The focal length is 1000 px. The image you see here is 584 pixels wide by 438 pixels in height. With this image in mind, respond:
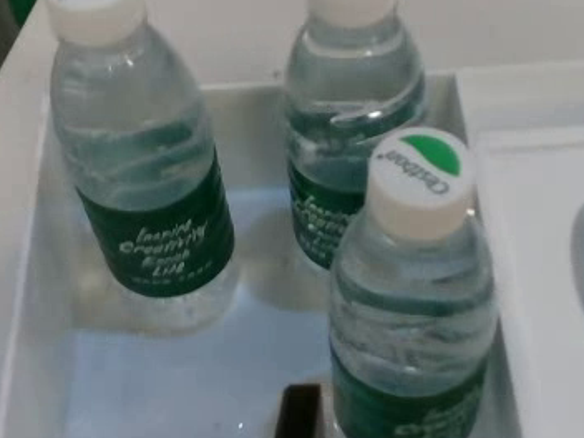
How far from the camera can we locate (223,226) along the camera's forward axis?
1.460 ft

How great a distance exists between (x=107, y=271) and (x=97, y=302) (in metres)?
0.017

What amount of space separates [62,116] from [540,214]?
195 mm

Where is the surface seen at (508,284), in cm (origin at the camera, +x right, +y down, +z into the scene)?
(8.6, 2.6, 39.4)

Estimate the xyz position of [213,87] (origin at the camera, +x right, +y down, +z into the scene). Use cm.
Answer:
(-3.7, -6.2, 47.3)

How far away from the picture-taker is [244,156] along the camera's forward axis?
0.510m

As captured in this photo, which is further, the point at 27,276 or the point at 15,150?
the point at 15,150

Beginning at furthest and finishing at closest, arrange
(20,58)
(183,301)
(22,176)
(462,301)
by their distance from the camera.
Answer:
(20,58) → (22,176) → (183,301) → (462,301)

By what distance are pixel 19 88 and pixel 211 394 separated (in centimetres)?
23.8

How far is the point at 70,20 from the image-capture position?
1.127 ft

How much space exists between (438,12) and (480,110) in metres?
0.148

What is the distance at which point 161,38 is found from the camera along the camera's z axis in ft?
1.238

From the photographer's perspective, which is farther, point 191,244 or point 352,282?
point 191,244

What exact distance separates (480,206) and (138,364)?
0.175 metres

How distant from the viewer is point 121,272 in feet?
1.453

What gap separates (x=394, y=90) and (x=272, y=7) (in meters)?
0.266

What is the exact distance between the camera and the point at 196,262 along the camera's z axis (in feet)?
1.440

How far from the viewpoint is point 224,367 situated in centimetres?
46.7

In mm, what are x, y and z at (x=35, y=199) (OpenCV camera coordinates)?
(-109, -8, 437)

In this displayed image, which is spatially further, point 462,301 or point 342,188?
point 342,188

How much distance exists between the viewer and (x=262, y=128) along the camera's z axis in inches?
19.43

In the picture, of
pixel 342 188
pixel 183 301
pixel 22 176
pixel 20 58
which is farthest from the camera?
pixel 20 58

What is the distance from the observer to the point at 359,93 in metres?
0.371
